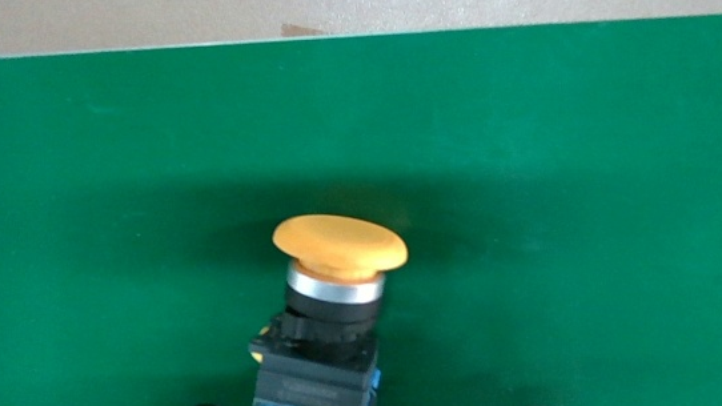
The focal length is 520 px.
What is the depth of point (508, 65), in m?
0.152
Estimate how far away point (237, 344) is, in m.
0.173
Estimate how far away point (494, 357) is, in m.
0.173
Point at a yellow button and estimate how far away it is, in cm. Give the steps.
Location: (348, 250)
Edge pixels: (273, 235), (403, 262)
Span in pixels = sqrt((403 - 273)^2 + (262 - 235)^2) = 133 px
Real span: about 3.9 cm
Depth = focal length * real span / span in pixels = 520 * 3.9 / 133 = 15.2 cm
